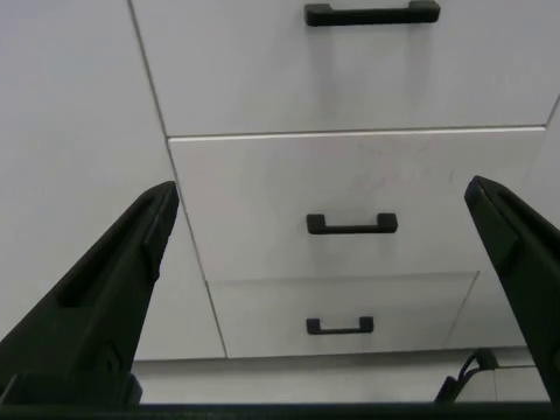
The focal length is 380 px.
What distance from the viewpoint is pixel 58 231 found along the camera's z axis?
0.46 metres

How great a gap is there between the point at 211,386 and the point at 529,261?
0.67m

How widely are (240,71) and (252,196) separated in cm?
13.6

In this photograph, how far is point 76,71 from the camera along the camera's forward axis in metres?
0.34

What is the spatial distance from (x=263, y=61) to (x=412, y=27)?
0.13 meters

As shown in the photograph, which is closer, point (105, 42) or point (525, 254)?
point (525, 254)

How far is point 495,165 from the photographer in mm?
388

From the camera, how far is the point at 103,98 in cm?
35.1

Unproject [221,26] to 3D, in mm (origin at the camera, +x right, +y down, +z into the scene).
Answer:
(-47, -148, 310)

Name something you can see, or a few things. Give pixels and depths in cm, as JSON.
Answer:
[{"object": "stacked drawer fronts", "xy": [357, 200], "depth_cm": 42.1}]

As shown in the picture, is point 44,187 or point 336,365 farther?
point 336,365

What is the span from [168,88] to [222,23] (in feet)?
0.25

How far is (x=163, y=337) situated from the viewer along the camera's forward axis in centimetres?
59.5

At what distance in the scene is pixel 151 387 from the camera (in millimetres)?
675

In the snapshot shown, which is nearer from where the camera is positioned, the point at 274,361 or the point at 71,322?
the point at 71,322

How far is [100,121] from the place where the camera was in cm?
36.5

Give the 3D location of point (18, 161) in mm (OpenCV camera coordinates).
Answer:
(-263, -49, 394)

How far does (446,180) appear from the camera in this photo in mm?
402
